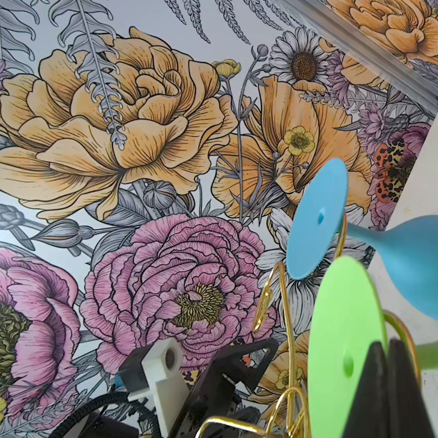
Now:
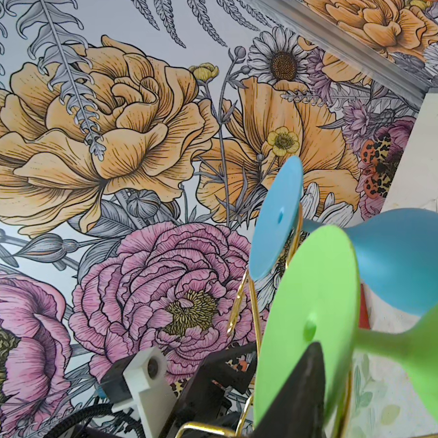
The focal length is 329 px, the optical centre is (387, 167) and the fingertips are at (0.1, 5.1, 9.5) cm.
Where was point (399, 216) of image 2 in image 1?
[429, 222]
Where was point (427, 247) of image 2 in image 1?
out of view
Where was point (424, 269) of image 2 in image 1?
out of view
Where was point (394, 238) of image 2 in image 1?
[424, 243]
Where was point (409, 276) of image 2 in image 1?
[437, 284]
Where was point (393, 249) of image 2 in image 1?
[423, 253]
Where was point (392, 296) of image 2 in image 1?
[424, 303]
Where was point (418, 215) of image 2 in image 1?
out of view
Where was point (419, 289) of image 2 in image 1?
out of view
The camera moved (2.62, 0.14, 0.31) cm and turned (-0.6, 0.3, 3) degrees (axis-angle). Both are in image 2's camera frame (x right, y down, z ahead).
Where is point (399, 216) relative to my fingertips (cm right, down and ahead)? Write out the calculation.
Same point in image 1: (429, 222)
Lens distortion: small
Corrected for the turn = (429, 222) rotated by (0.6, -0.3, -3) degrees = (430, 216)
Shift in x = 430 − 399 = 31 px
Pixels from centre = 430 − 387 = 43 px
Depth = (focal length × move right − pixels from centre × move ahead) / shift = (329 × 2.62 − 43 × 0.31) / 31 = (861.98 − 13.33) / 31 = 848.65 / 31 = 27.4 cm
Right of the camera ≈ 1.0 cm
Down from the camera ≈ 3.9 cm
Offset = (right, down, depth) − fingertips = (1.0, 3.9, 27.4) − (0.1, 5.1, 9.5) = (0.9, -1.2, 17.9) cm
Between the fingers? no
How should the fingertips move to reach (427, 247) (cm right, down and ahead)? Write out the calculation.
Same point in image 1: out of view, so can't triangulate
Estimated depth ≈ 24.8 cm
Right of the camera ≈ 3.1 cm
Down from the camera ≈ 5.6 cm
Offset = (right, down, depth) − fingertips = (3.1, 5.6, 24.8) − (0.1, 5.1, 9.5) = (3.0, 0.5, 15.3) cm
Between the fingers? no
